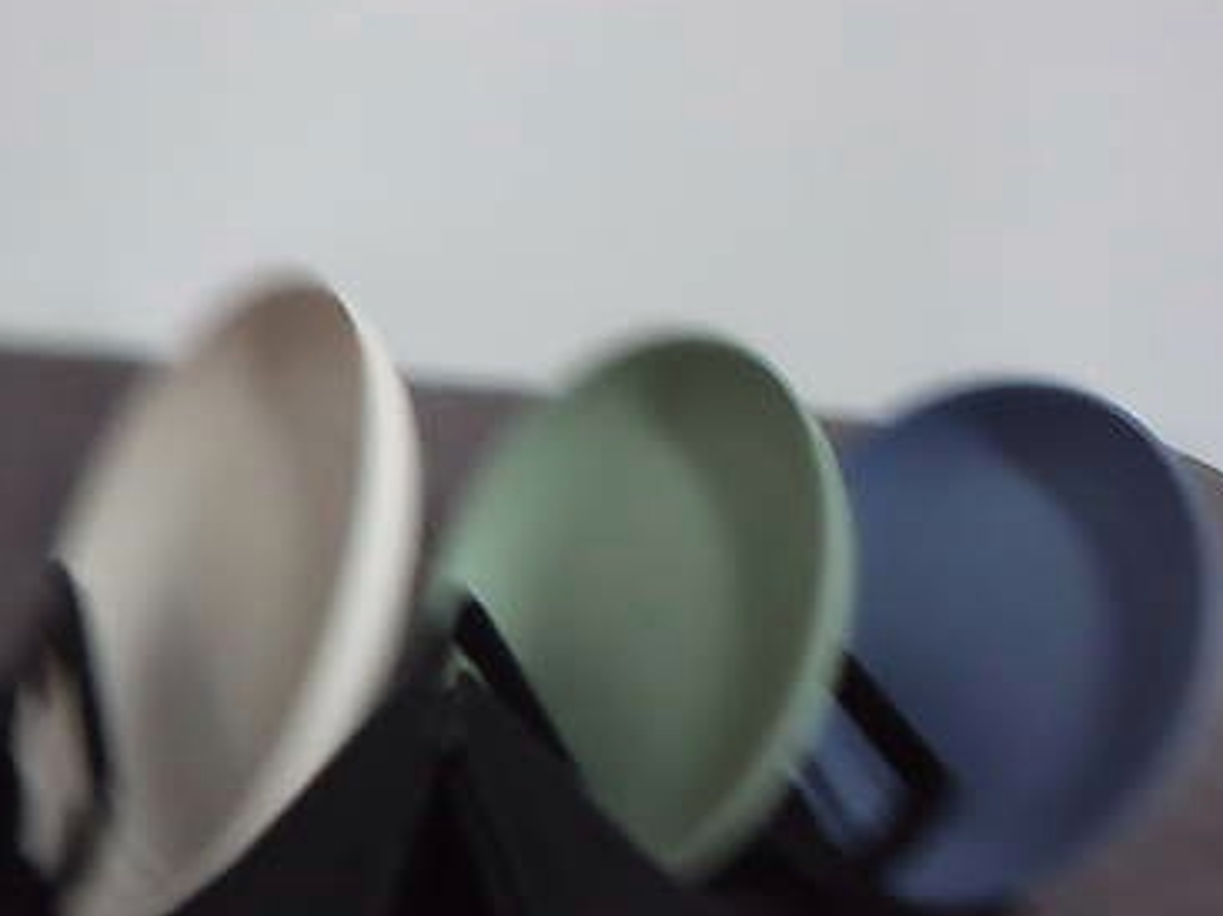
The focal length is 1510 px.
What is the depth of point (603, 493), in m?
0.540
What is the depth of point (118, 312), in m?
0.784
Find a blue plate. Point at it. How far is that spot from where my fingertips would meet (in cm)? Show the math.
Where the fingertips would meet: at (451, 780), depth ≈ 12.3 cm
Blue plate: at (1040, 573), depth ≈ 57.1 cm
Ahead = object depth - fingertip depth = 57.1 - 12.3 = 44.8 cm
Right of the fingertips ≈ 22.5 cm
Down from the fingertips ≈ 2.9 cm
Total distance = sqrt(ahead^2 + right^2 + down^2) = sqrt(44.8^2 + 22.5^2 + 2.9^2) = 50.2 cm
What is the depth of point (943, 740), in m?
0.566
